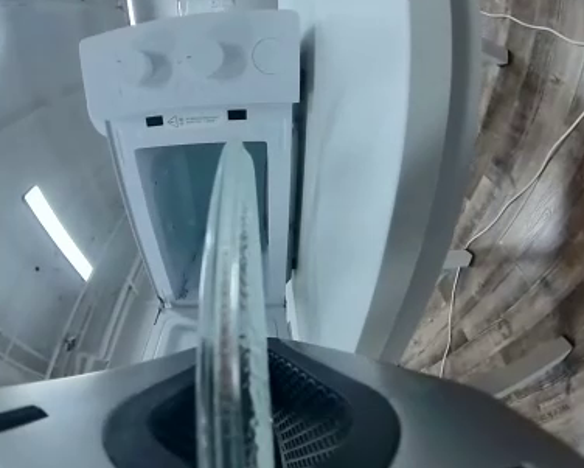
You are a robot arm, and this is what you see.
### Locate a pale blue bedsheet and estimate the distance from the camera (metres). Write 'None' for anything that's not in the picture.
None

